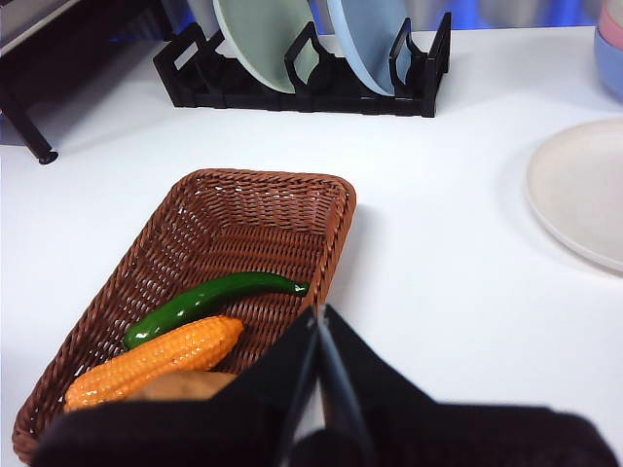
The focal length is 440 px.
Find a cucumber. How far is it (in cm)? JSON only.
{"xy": [209, 301], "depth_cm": 37.6}
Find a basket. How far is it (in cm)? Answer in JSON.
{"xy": [244, 208], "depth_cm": 46.1}
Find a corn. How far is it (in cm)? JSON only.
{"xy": [157, 363], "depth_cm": 32.3}
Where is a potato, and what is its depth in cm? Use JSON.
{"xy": [180, 388], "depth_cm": 28.5}
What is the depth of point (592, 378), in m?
0.319
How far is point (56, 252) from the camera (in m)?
0.508
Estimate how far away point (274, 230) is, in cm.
45.8
